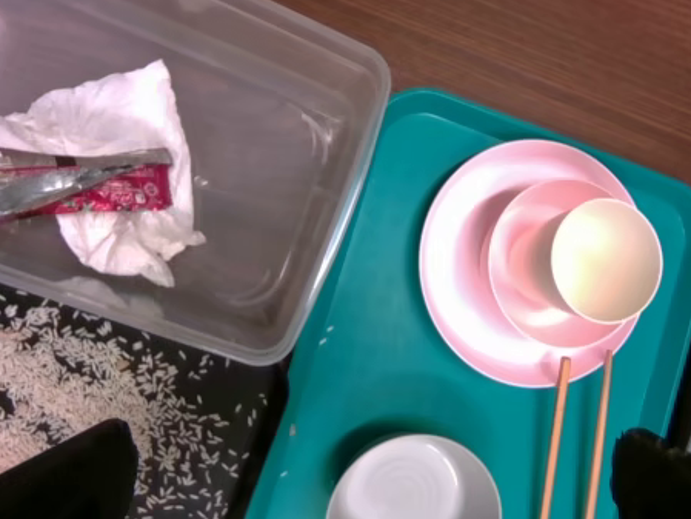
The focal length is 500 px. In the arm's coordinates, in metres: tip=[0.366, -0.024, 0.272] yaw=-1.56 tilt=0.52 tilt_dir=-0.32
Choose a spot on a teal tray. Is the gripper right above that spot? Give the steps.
Teal tray: at (383, 384)
Spot straight below the gripper: (307, 329)
Error right in the image ≈ 0.059 m
Error up in the image ≈ -0.041 m
Image right, in the arm's axes = (cos(yaw), sin(yaw)) = (cos(-1.56), sin(-1.56)) = (0.011, -1.000)
Image up, in the arm's axes = (-sin(yaw), cos(yaw)) = (1.000, 0.011)
Move = error right × image right + error up × image up = 0.059 × (0.011, -1.000) + (-0.041) × (1.000, 0.011) = (-0.040, -0.059) m
Goal = tip + move = (0.366, -0.024) + (-0.040, -0.059) = (0.326, -0.083) m
Distance to move = √((-0.040)² + (-0.059)²) = 0.071 m
Lined up (within 0.02 m)? 0.071 ≥ 0.02, so no
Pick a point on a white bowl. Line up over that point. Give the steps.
White bowl: at (414, 499)
Spot straight below the gripper: (307, 329)
Error right in the image ≈ 0.083 m
Error up in the image ≈ -0.127 m
Image right, in the arm's axes = (cos(yaw), sin(yaw)) = (cos(-1.56), sin(-1.56)) = (0.011, -1.000)
Image up, in the arm's axes = (-sin(yaw), cos(yaw)) = (1.000, 0.011)
Move = error right × image right + error up × image up = 0.083 × (0.011, -1.000) + (-0.127) × (1.000, 0.011) = (-0.126, -0.084) m
Goal = tip + move = (0.366, -0.024) + (-0.126, -0.084) = (0.240, -0.108) m
Distance to move = √((-0.126)² + (-0.084)²) = 0.151 m
Already lined up (within 0.02 m)? 0.151 ≥ 0.02, so no
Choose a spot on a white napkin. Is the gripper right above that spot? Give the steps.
White napkin: at (110, 116)
Spot straight below the gripper: (307, 329)
Error right in the image ≈ -0.130 m
Error up in the image ≈ 0.138 m
Image right, in the arm's axes = (cos(yaw), sin(yaw)) = (cos(-1.56), sin(-1.56)) = (0.011, -1.000)
Image up, in the arm's axes = (-sin(yaw), cos(yaw)) = (1.000, 0.011)
Move = error right × image right + error up × image up = -0.130 × (0.011, -1.000) + 0.138 × (1.000, 0.011) = (0.137, 0.132) m
Goal = tip + move = (0.366, -0.024) + (0.137, 0.132) = (0.503, 0.108) m
Distance to move = √(0.137² + 0.132²) = 0.190 m
Lined up (within 0.02 m)? 0.190 ≥ 0.02, so no
